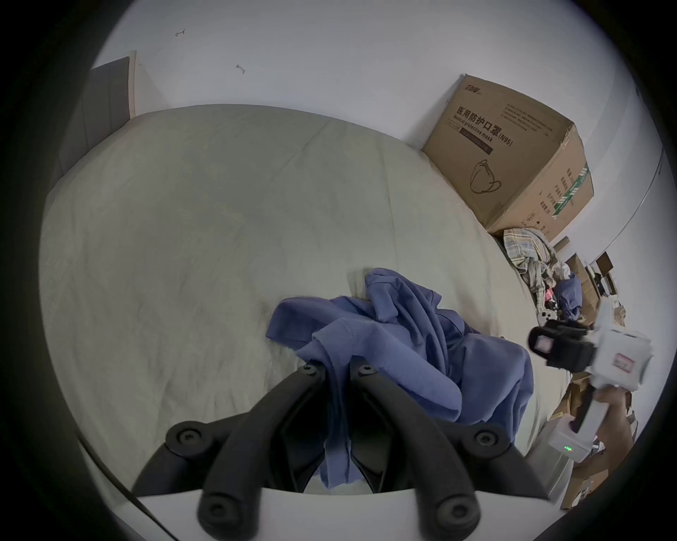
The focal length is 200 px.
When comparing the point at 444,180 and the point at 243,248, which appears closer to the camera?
the point at 243,248

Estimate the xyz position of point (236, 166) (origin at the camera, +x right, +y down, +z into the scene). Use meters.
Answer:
(-0.188, -0.192, 0.301)

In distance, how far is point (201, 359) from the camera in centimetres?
13.9

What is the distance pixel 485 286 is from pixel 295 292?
372mm

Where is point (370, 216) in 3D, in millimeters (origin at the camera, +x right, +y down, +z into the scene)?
(52, -94, 328)

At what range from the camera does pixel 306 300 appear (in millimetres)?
179

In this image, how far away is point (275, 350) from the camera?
168 millimetres

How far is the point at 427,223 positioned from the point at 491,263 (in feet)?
0.696

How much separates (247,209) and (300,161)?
0.191 m

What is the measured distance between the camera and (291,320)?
0.174 m

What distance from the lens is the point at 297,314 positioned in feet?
0.570

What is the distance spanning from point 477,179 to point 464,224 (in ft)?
0.891

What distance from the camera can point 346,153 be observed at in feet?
1.524

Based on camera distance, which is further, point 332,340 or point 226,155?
point 226,155

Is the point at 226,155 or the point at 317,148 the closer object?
the point at 226,155

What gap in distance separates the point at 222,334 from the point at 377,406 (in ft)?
0.508

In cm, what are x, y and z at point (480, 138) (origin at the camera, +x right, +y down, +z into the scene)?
(52.9, -50.0, 51.4)

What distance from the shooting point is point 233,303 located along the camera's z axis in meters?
0.178

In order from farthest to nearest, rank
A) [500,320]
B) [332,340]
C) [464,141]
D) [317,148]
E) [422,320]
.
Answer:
[464,141], [317,148], [500,320], [422,320], [332,340]

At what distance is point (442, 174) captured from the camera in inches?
27.33

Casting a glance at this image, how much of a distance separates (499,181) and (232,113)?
922mm

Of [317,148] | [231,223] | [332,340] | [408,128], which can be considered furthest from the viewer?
[408,128]

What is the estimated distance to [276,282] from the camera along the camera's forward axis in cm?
20.7
